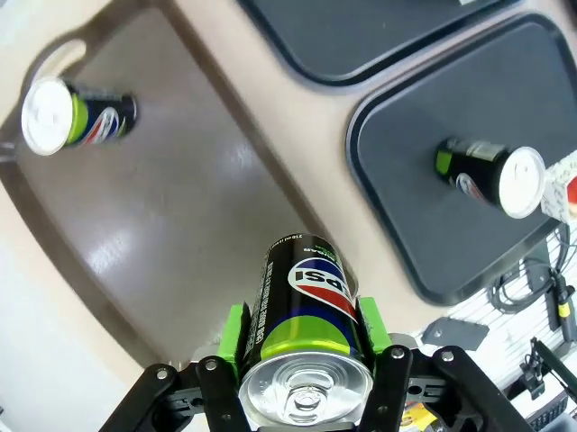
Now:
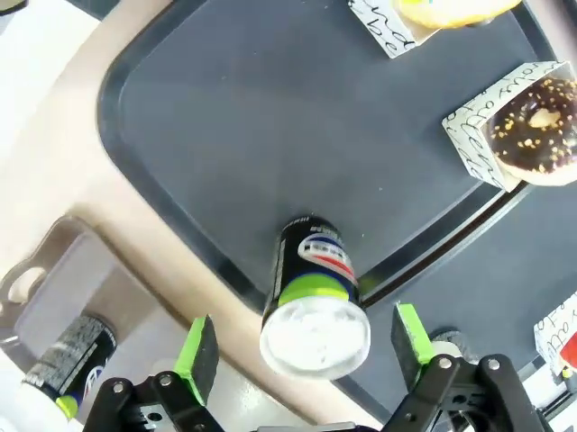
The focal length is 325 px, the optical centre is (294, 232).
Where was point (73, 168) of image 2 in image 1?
out of view
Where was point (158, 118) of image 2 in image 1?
out of view
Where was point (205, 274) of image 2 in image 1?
[248, 45]
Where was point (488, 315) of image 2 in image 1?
[494, 141]
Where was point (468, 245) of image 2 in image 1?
[469, 61]
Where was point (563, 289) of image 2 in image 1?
[558, 146]
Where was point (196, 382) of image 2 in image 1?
on the gripper
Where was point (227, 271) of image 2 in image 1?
[270, 39]
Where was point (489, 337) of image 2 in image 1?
hidden
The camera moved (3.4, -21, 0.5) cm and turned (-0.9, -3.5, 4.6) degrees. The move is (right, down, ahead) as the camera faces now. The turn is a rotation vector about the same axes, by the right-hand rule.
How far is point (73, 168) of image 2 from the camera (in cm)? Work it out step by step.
In image 1: out of view, so can't triangulate
Depth by eye: about 22.4 cm
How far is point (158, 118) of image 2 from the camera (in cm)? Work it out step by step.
In image 1: out of view, so can't triangulate
Depth by eye: about 21.3 cm
